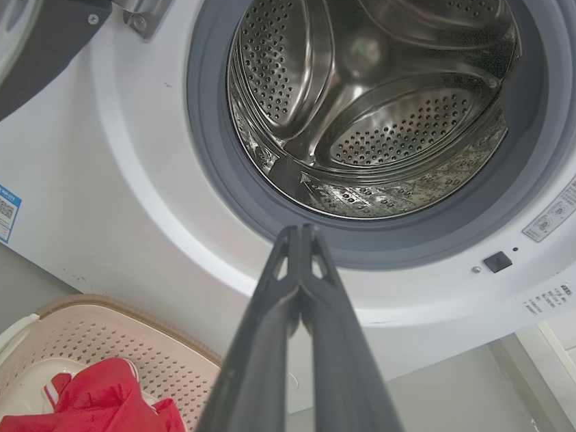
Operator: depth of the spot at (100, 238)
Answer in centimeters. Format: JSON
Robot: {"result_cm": 42.4}
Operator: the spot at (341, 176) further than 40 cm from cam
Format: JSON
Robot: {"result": true}
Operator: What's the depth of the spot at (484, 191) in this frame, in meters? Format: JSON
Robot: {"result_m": 0.342}
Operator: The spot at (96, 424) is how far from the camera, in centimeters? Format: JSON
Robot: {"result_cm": 37.2}
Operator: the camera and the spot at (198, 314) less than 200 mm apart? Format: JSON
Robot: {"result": false}
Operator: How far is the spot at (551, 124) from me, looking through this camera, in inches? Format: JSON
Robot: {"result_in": 10.4}
